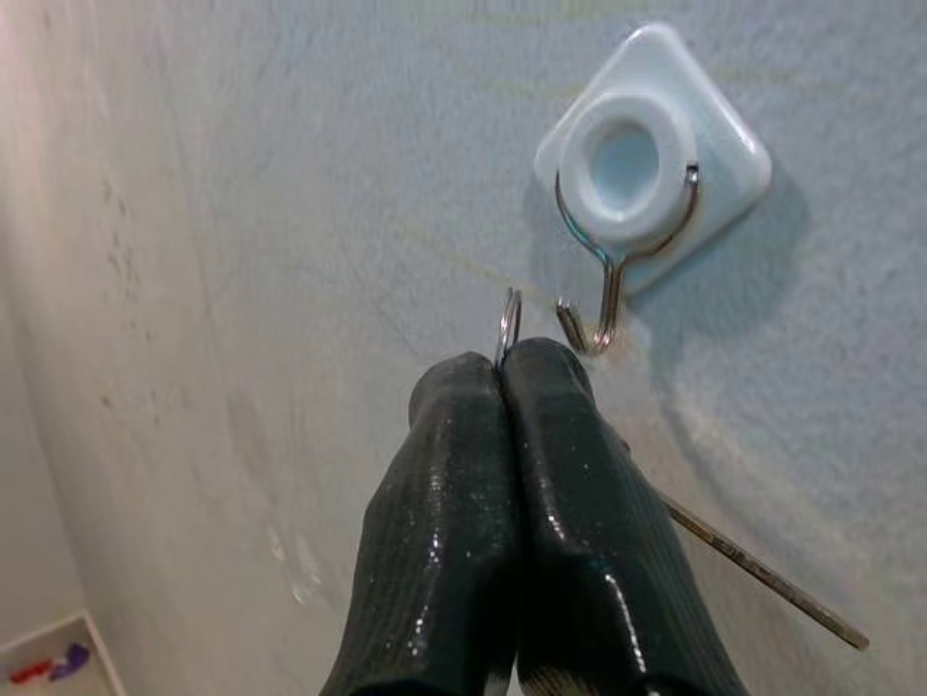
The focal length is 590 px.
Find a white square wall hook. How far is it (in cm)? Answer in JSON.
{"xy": [652, 116], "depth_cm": 10.8}
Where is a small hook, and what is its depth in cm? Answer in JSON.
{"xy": [587, 344], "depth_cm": 13.7}
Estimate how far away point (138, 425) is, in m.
0.518
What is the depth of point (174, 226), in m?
0.339
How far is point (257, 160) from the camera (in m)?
0.245
